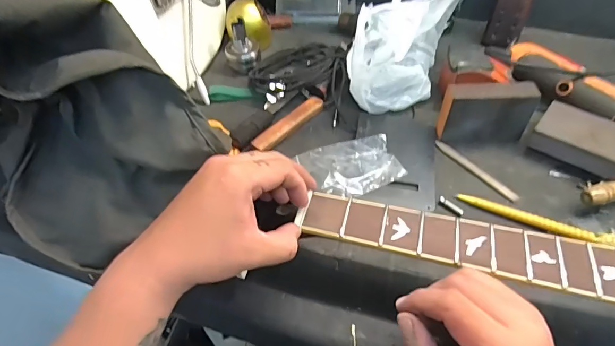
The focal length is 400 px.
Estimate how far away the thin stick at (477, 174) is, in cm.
46.7
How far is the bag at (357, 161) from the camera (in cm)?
46.4
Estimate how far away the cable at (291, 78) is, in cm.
56.9
